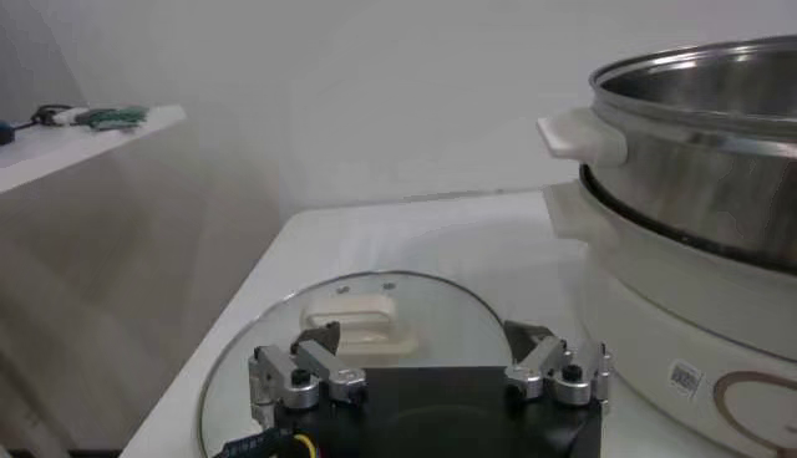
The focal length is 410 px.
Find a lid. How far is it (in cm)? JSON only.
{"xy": [421, 310], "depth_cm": 43.2}
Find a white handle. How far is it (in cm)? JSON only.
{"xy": [582, 138], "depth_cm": 26.7}
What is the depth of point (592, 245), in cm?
29.9
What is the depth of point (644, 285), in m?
0.270
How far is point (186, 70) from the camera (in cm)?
62.3
